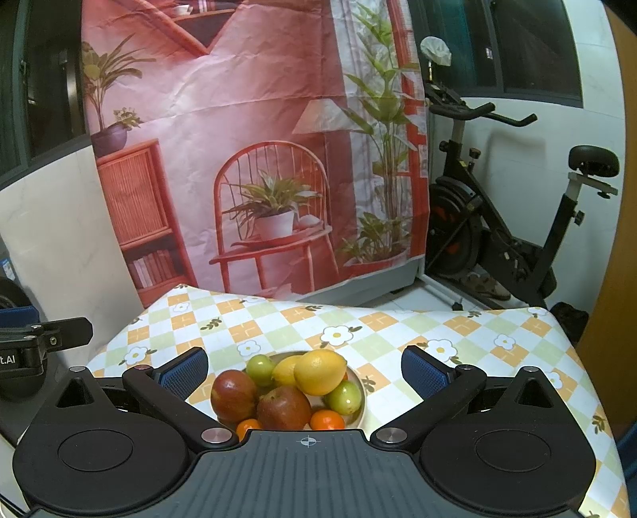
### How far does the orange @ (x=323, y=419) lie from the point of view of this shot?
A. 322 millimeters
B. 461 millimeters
A

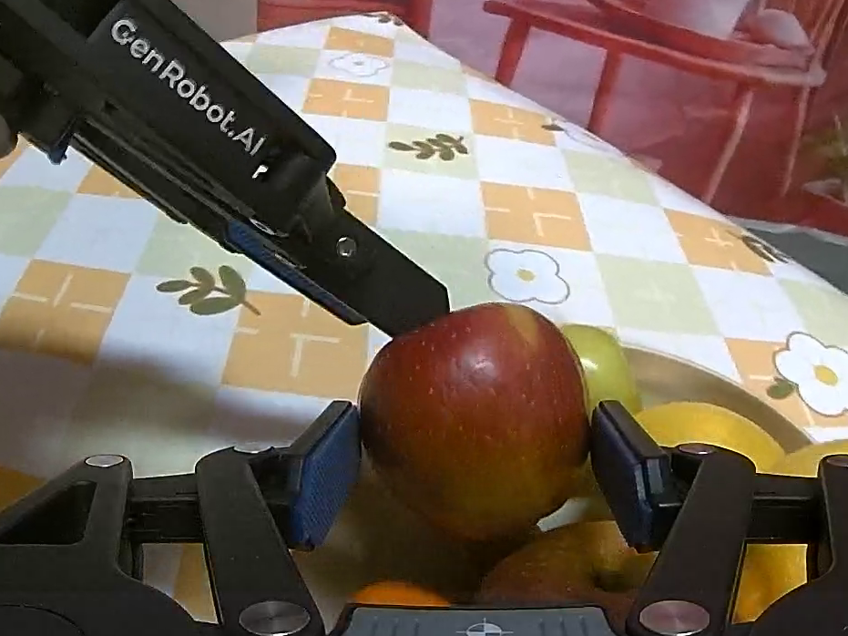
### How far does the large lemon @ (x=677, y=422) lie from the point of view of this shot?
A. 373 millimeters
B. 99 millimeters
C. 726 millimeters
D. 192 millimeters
D

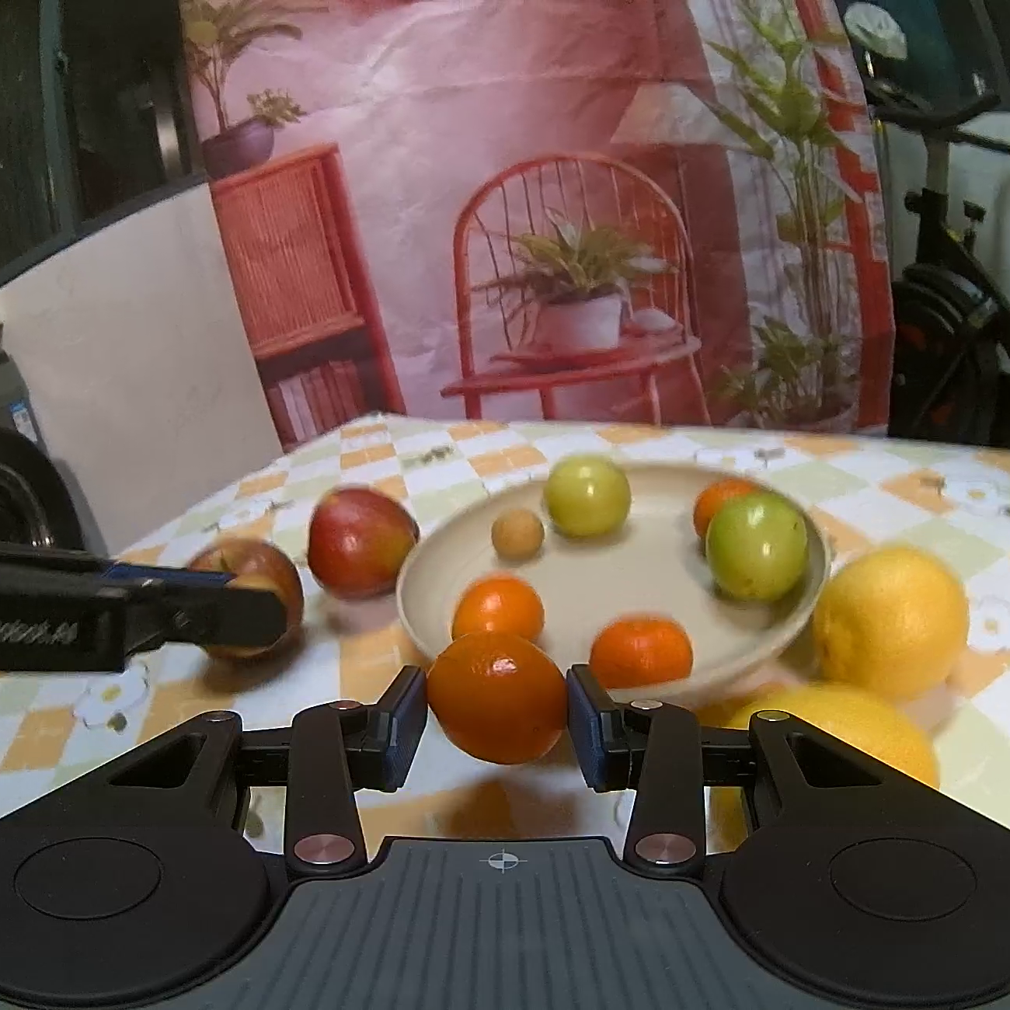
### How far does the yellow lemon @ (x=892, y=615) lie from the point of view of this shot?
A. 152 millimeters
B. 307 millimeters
A

